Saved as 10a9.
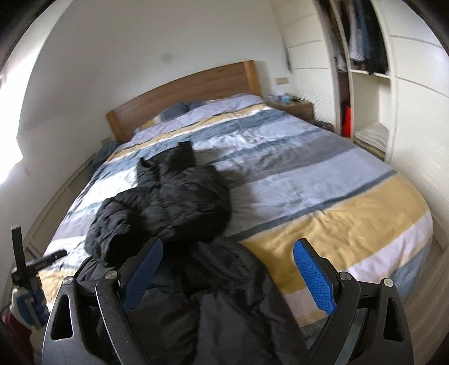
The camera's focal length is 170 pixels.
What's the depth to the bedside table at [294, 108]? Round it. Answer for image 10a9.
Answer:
Roughly 161cm
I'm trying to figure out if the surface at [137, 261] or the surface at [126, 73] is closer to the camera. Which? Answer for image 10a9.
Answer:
The surface at [137, 261]
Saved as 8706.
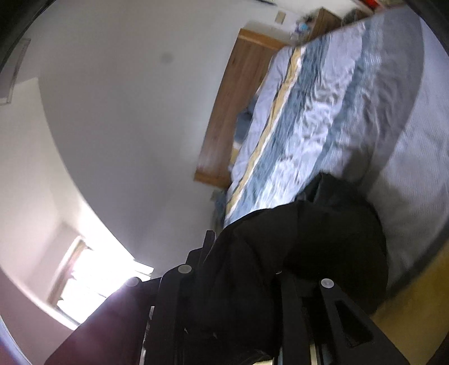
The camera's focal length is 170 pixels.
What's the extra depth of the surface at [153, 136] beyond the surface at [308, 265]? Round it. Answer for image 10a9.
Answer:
Roughly 141cm
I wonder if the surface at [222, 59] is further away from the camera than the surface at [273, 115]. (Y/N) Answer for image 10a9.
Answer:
Y
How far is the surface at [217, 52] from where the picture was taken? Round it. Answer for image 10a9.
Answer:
Roughly 146cm
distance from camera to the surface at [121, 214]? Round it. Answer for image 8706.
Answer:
Roughly 156cm
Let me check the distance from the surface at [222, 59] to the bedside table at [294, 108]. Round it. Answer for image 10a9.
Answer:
Roughly 97cm
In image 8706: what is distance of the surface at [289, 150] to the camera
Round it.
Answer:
Roughly 73cm
